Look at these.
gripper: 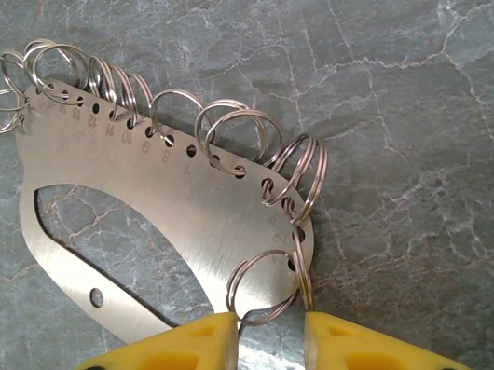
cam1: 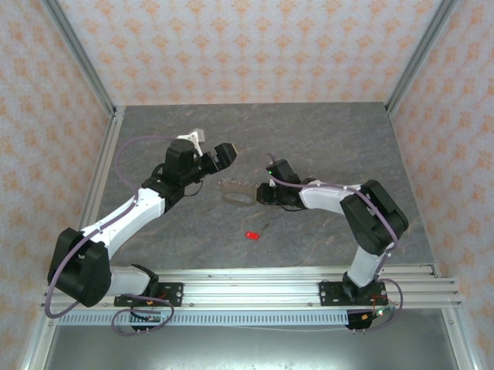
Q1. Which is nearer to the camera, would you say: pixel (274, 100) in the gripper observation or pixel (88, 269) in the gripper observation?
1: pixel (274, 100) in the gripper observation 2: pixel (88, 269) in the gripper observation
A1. 1

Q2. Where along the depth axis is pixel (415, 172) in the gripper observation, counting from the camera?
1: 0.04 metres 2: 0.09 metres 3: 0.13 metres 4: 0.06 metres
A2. 2

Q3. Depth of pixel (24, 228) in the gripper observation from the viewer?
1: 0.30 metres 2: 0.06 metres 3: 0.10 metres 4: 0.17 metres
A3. 4

